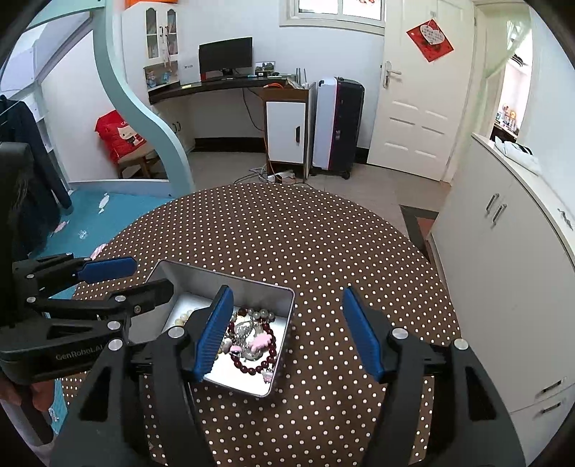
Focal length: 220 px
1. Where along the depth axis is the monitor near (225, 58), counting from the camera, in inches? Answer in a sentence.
The monitor near (225, 58) has a depth from the camera of 56.7 in.
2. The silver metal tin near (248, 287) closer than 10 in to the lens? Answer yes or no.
Yes.
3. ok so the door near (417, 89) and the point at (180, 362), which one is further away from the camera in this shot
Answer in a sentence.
Of the pair the door near (417, 89) and the point at (180, 362), the one farther out is the door near (417, 89).
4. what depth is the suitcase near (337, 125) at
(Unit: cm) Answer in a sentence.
From the lens, the suitcase near (337, 125) is about 143.4 cm away.
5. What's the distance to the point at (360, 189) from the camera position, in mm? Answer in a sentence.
Seen from the camera, the point at (360, 189) lies at a depth of 1666 mm.
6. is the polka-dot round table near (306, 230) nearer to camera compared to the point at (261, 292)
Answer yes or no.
No.
